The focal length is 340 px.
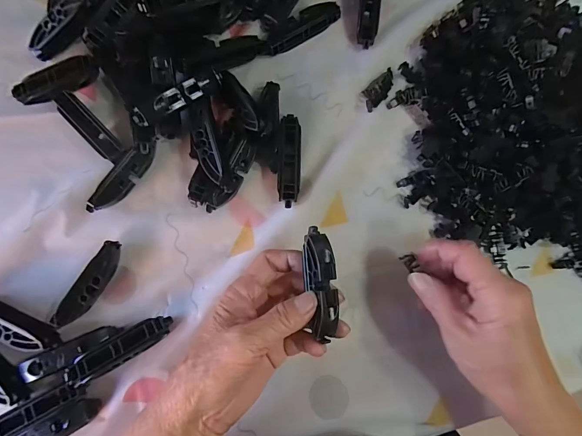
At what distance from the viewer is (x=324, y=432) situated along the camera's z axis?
27.2cm

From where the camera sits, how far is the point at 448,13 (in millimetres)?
323

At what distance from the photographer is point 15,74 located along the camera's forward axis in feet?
1.040

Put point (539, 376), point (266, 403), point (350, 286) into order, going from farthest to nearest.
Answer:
point (350, 286), point (266, 403), point (539, 376)

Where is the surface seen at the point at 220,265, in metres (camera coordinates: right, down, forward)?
(-0.060, 0.041, 0.298)

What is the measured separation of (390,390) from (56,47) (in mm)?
412

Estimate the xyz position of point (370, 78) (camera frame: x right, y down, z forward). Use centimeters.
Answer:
(7.6, -13.2, 32.3)

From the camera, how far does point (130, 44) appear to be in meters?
0.296

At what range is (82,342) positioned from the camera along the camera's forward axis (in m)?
0.274

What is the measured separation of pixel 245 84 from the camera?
315mm

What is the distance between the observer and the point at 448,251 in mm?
255

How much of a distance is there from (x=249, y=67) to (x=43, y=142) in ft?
0.633

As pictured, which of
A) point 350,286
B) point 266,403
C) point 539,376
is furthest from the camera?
point 350,286

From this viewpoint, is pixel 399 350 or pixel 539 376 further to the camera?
pixel 399 350

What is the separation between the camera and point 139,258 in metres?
0.299

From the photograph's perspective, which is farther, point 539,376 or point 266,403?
point 266,403

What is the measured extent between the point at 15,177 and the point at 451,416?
41.8cm

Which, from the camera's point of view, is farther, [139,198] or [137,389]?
[139,198]

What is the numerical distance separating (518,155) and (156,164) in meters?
0.317

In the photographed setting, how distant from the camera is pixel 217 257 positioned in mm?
300

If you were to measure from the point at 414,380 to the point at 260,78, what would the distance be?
298mm

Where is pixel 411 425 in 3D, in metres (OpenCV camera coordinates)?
(0.100, 0.172, 0.284)

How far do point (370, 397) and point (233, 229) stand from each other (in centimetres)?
18.2
